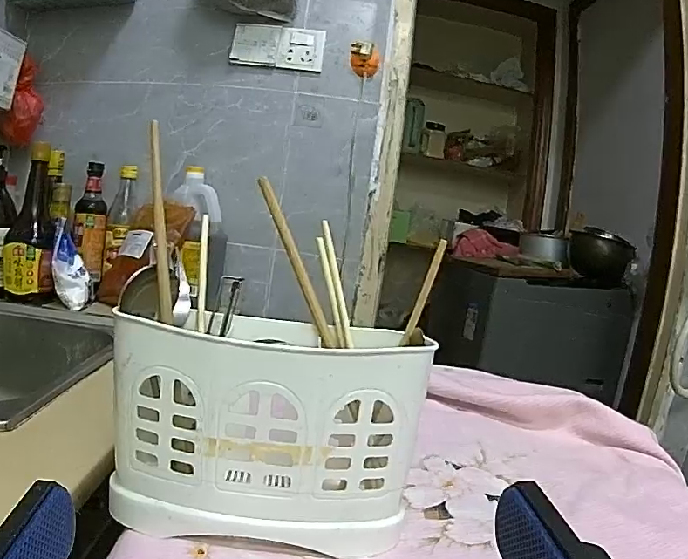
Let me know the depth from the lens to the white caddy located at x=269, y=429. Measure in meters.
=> 0.270 m
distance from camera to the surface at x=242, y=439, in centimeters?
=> 27.0 cm
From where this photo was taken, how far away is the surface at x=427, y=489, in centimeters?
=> 38.4 cm
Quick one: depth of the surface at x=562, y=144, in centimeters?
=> 211.8 cm
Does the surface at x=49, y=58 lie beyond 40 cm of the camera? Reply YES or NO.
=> YES
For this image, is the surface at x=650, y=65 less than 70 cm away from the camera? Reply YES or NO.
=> NO
